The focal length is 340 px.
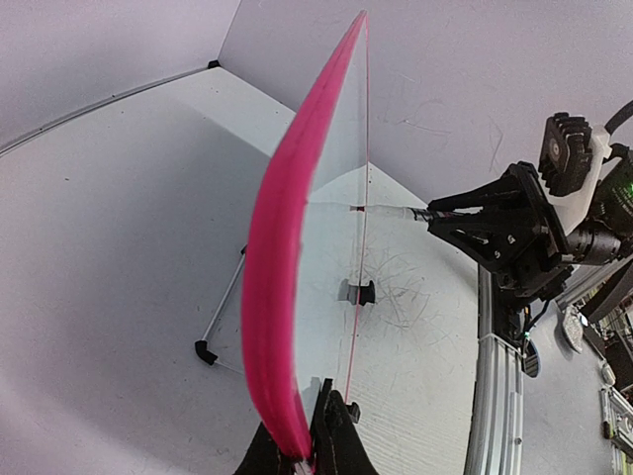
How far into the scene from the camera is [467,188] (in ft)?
2.22

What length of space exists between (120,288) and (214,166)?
9.19 inches

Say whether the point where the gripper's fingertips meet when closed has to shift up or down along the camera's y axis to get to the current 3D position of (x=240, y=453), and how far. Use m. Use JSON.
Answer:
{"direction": "down", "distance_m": 0.141}

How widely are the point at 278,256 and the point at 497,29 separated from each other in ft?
2.23

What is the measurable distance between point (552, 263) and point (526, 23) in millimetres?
529

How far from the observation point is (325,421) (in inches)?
2.95

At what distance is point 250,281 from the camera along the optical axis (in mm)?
45

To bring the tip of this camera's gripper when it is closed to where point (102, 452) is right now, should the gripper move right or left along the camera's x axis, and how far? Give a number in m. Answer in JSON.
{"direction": "left", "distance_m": 0.164}

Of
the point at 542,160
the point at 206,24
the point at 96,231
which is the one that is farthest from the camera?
the point at 206,24

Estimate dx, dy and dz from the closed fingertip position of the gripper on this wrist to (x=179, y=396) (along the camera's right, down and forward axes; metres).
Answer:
(-0.113, 0.092, 0.162)

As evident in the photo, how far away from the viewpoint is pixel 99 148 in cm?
38.3

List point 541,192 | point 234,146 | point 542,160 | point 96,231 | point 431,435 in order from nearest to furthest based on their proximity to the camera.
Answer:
point 542,160, point 541,192, point 96,231, point 431,435, point 234,146

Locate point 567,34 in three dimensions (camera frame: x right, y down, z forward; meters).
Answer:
(0.487, -0.371, 0.425)

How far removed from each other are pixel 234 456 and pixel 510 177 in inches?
13.09

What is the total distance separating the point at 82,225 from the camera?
0.31 m

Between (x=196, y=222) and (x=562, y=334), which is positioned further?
(x=562, y=334)

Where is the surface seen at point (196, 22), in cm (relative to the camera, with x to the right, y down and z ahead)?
(-22.1, -41.4, 55.3)

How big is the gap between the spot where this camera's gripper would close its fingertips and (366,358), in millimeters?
305

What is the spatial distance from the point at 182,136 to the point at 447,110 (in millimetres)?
498

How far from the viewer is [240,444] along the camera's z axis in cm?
25.1

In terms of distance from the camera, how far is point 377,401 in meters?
0.34

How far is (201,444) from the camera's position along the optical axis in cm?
23.6

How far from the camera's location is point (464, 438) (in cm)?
35.0

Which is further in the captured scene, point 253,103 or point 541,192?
point 253,103

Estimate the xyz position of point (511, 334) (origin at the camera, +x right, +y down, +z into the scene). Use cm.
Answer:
(36.3, 18.4, 50.6)

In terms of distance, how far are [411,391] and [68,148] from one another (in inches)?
21.21

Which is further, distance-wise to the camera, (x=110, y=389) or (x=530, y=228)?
(x=110, y=389)
